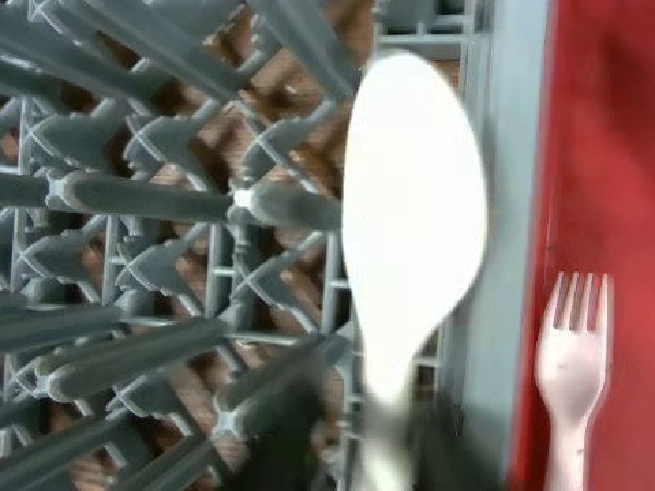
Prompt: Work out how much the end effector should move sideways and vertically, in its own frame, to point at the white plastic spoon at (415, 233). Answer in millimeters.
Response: Move the gripper 10 millimeters right and 37 millimeters up.

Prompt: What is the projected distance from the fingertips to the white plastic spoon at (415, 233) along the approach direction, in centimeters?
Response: Close to 0.6 centimeters.

